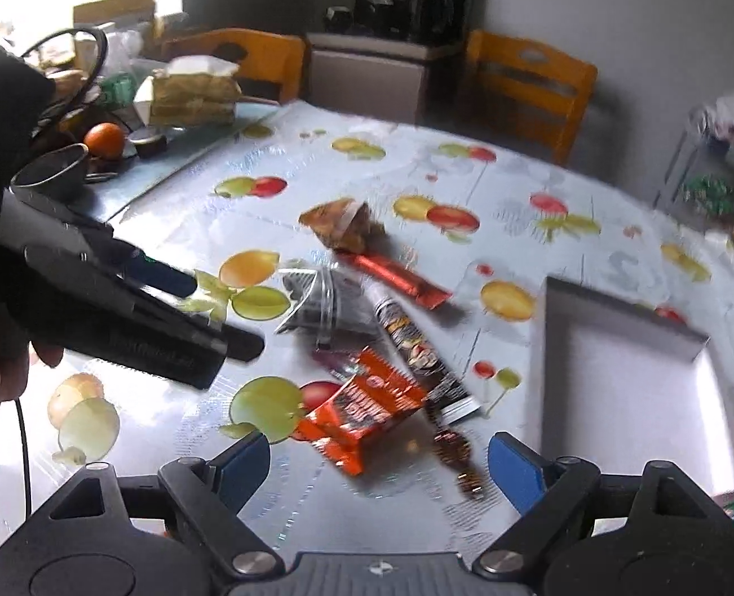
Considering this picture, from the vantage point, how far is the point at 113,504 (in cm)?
6.2

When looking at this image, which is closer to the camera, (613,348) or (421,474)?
(421,474)

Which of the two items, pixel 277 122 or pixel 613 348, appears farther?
pixel 277 122

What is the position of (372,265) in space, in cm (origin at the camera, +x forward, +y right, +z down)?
(38.4, 0.5, -3.0)

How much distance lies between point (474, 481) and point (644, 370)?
0.675 feet

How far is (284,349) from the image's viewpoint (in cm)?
32.2

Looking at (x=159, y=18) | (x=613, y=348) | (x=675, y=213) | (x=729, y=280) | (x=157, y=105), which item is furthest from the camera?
(x=675, y=213)

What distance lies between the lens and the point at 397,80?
1122 mm

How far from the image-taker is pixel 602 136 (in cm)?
123.4

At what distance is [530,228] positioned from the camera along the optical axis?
1.563 feet

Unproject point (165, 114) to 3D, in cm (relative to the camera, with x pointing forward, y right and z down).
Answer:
(57.5, -32.3, -30.1)

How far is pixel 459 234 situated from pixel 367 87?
0.927 metres

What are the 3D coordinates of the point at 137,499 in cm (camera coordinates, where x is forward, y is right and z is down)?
(7.4, -5.1, 4.2)

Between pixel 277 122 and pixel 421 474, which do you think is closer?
pixel 421 474

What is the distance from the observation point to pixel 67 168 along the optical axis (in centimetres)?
44.5

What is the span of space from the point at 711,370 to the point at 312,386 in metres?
0.361

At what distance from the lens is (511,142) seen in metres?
1.322

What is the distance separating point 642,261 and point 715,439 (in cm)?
26.9

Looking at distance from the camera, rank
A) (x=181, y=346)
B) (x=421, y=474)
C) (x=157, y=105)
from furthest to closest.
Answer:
(x=157, y=105)
(x=421, y=474)
(x=181, y=346)

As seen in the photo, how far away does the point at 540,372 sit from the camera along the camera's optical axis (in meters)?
0.266

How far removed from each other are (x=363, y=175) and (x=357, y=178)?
1.6cm

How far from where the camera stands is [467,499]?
0.238 m

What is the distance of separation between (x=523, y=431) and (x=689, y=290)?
35.4 cm
